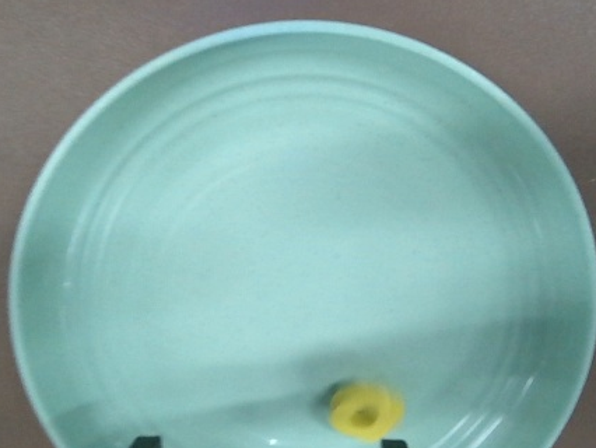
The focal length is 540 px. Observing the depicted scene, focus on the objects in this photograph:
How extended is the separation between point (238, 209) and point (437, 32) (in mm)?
90

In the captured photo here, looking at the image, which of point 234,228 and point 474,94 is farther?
point 234,228

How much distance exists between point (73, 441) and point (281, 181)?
0.120 meters

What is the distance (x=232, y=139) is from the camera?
0.610 ft

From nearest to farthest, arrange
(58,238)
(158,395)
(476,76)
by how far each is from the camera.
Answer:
(476,76) < (58,238) < (158,395)

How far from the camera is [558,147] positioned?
7.55 inches

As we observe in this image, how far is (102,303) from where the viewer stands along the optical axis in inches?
7.72

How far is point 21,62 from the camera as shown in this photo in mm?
188

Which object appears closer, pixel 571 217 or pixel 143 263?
pixel 571 217

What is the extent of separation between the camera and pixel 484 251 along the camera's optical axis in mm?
192

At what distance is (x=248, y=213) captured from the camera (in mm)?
193

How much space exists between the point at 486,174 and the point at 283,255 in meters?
0.075

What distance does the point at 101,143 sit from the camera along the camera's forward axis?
17.4 cm

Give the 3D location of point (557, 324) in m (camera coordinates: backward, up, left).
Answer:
(-0.186, -0.035, -0.091)

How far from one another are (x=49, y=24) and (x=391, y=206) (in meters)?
0.130

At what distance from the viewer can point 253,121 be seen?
18.4cm

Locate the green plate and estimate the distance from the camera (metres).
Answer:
[139,181], 0.187 metres

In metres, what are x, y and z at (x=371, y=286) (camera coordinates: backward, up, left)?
(-0.198, -0.023, -0.027)
